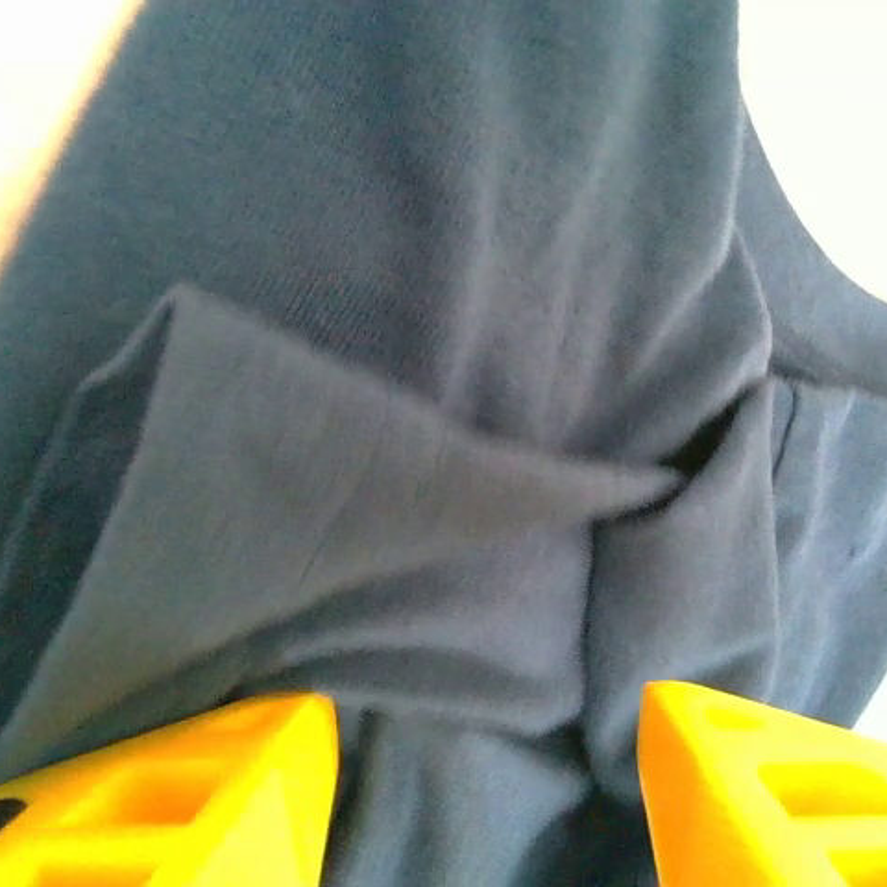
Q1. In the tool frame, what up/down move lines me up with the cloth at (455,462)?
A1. 3.3 cm up.

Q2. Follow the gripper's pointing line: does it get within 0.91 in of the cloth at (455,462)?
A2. No

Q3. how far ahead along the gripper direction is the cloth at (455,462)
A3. About 0.8 cm.

